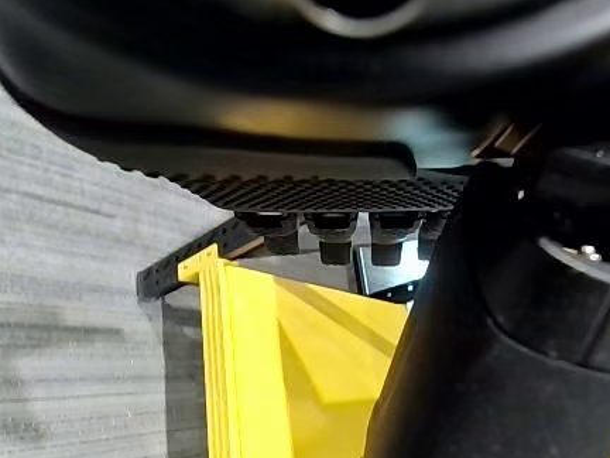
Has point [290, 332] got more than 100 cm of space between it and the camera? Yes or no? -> no
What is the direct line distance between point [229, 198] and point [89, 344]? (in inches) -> 22.8 in
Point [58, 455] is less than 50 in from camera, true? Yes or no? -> yes
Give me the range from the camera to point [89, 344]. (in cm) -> 58.7 cm
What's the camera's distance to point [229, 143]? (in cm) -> 6.6 cm
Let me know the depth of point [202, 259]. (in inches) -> 21.8 in
